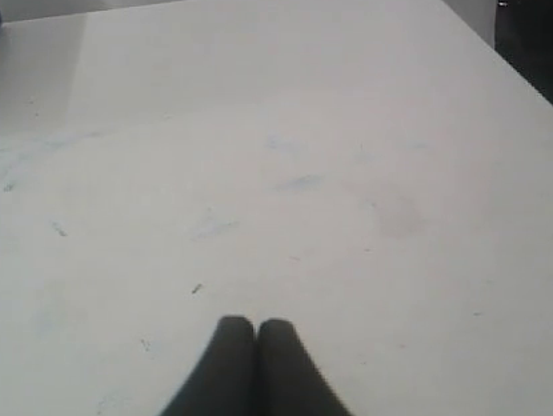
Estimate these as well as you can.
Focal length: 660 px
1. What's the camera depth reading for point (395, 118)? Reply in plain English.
Roughly 46.9 centimetres from the viewpoint.
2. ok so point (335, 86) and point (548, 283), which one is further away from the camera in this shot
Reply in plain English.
Point (335, 86) is the farther one.
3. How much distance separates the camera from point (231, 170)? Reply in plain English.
44.0 centimetres.
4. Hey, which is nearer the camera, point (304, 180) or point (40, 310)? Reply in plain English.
Going with point (40, 310).
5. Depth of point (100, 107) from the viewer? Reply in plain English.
I'd estimate 52.5 centimetres.
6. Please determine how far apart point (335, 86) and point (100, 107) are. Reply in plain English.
roughly 18.9 centimetres
